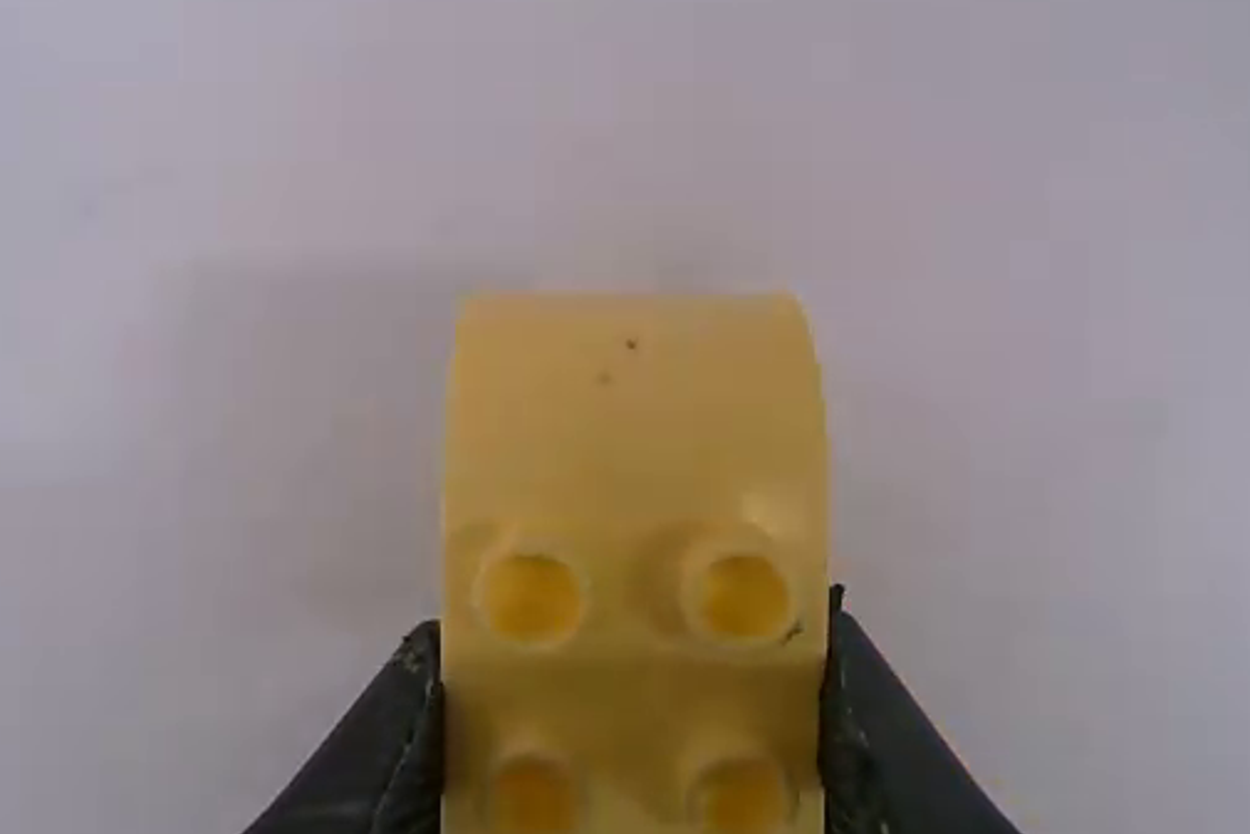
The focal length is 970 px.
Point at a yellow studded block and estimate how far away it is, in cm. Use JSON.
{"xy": [637, 441], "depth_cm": 8.3}
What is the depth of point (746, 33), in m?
0.128
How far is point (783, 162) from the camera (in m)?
0.127
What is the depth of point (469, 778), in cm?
7.9
